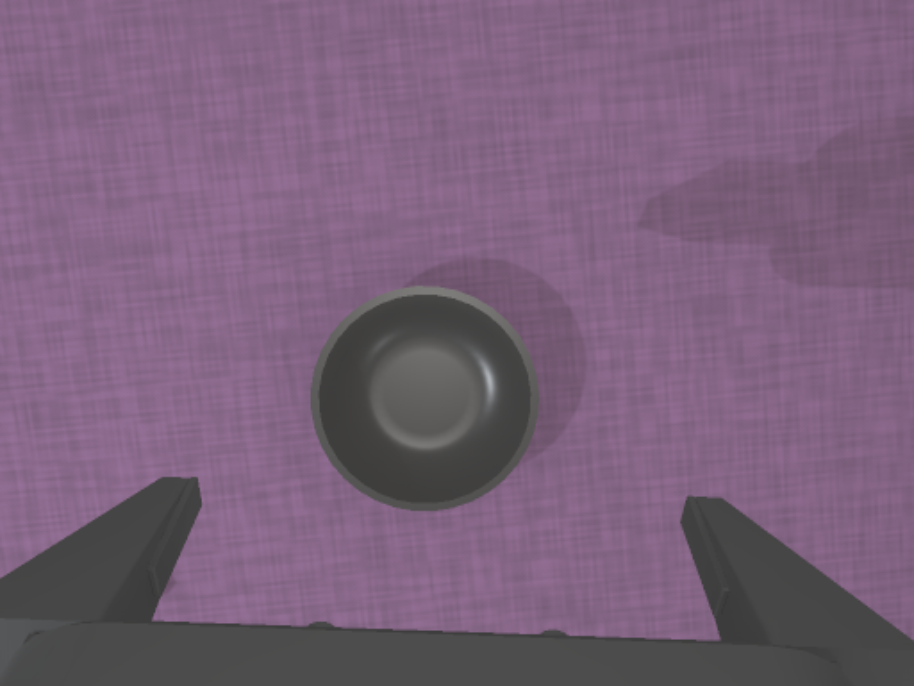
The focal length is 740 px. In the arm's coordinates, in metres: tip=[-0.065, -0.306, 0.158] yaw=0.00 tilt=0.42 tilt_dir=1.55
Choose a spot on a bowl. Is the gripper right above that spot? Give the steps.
Bowl: pixel (423, 399)
Spot straight below the gripper: (443, 394)
Error right in the picture ~ -0.007 m
Error up in the picture ~ -0.002 m
Picture right, in the arm's axes = (cos(yaw), sin(yaw)) = (cos(0.00), sin(0.00)) = (1.000, 0.000)
Picture up, in the arm's axes = (-sin(yaw), cos(yaw)) = (0.000, 1.000)
Move = error right * picture right + error up * picture up = -0.007 * (1.000, 0.000) + (-0.002) * (0.000, 1.000) = (-0.007, -0.002) m
Target = tip + move = (-0.065, -0.306) + (-0.007, -0.002) = (-0.072, -0.308) m
Distance to move = sqrt((-0.007)**2 + (-0.002)**2) = 0.007 m
Lined up (within 0.02 m)? 0.007 < 0.02, so yes
